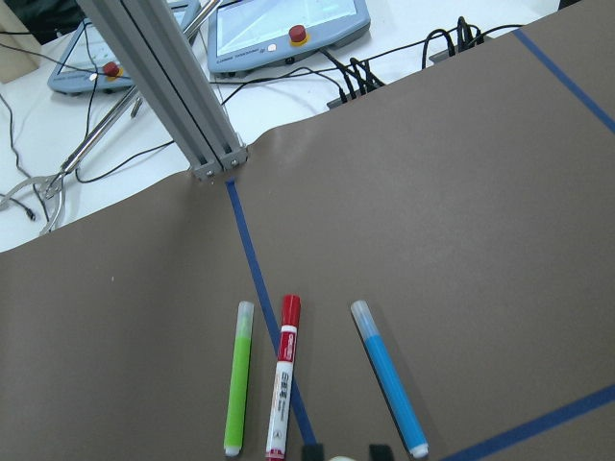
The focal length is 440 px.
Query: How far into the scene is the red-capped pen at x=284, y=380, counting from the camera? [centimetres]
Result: 39.0 centimetres
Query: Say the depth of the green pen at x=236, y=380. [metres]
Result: 0.402 metres
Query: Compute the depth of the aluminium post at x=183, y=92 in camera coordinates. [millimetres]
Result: 448 millimetres
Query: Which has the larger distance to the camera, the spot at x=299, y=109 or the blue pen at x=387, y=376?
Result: the spot at x=299, y=109
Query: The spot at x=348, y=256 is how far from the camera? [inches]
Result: 17.8 inches
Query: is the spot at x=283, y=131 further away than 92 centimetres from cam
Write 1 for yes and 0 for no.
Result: 0
